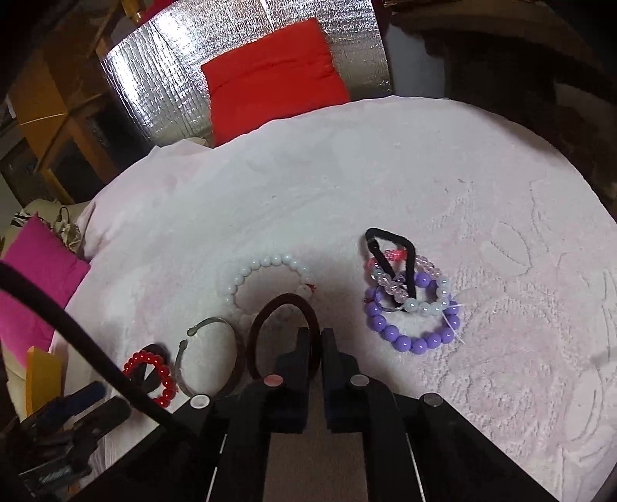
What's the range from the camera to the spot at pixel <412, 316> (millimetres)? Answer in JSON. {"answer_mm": 135}
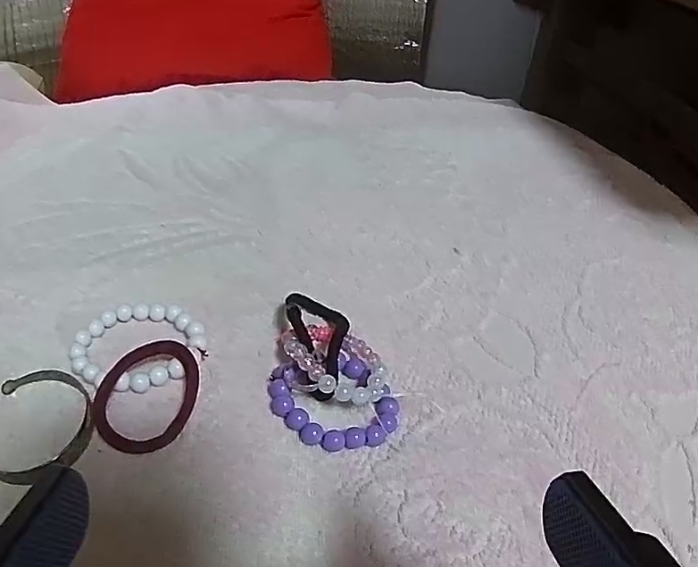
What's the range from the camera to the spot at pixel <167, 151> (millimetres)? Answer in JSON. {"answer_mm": 458}
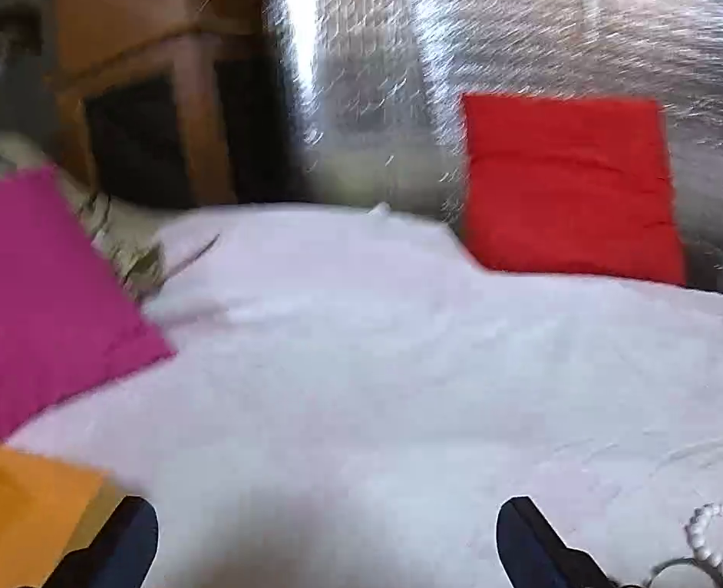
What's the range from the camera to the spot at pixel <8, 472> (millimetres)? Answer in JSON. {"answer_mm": 287}
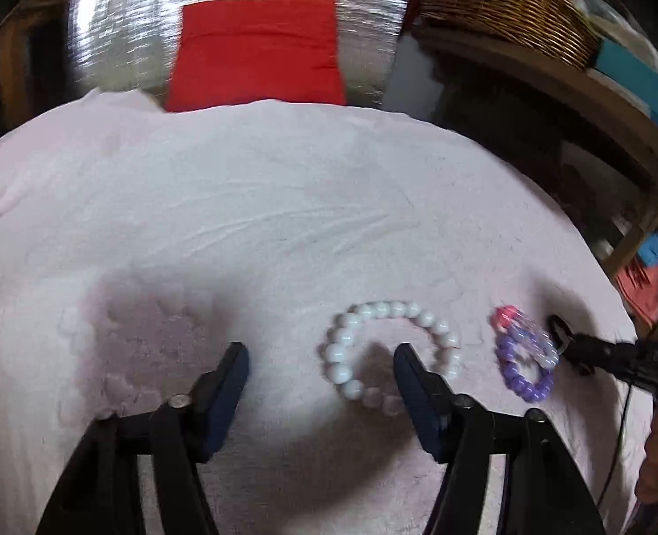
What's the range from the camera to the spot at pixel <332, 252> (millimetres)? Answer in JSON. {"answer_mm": 172}
